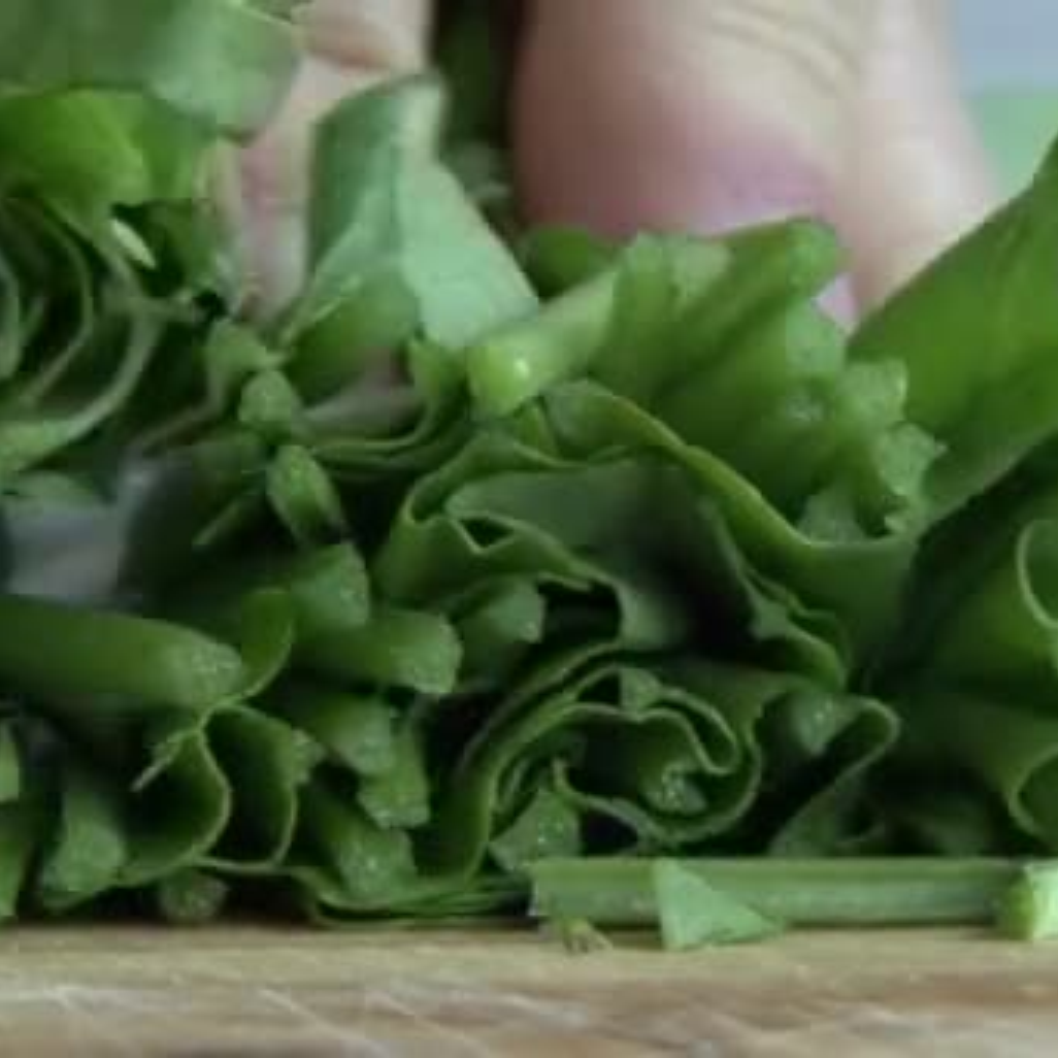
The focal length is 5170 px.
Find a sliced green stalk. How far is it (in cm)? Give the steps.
Position in the image: (781, 889)
Endpoints: (533, 889), (1003, 889)
Size in the image = 1003 - 533 = 470 px
Real size ≈ 2.5 cm
Depth = focal length × real size / size in the image = 5170 × 2.5 / 470 = 27.5 cm
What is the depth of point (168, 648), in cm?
27.0
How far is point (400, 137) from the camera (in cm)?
29.4
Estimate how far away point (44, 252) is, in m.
0.271
